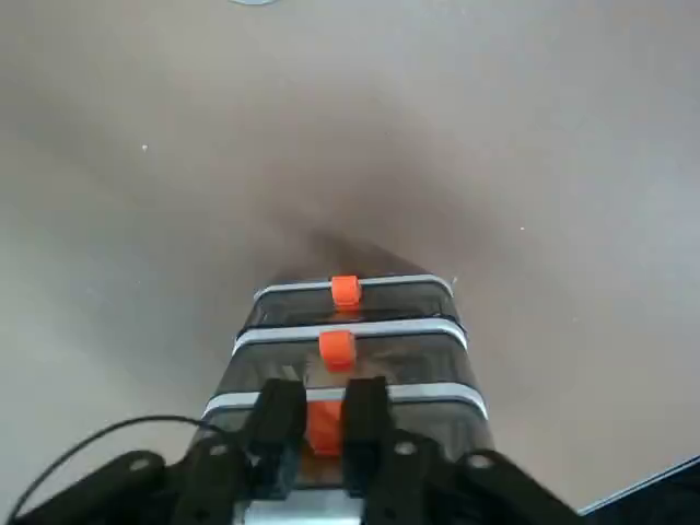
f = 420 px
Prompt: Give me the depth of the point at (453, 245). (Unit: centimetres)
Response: Around 26.2 centimetres.

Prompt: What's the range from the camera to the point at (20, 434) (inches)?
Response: Around 14.4 inches.

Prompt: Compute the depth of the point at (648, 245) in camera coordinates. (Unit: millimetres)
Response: 254 millimetres or so.

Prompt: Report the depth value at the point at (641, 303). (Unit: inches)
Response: Somewhere near 10.8 inches.

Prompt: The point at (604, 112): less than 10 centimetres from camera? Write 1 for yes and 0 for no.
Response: 0

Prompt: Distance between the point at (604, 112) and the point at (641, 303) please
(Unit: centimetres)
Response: The distance is about 13.0 centimetres.

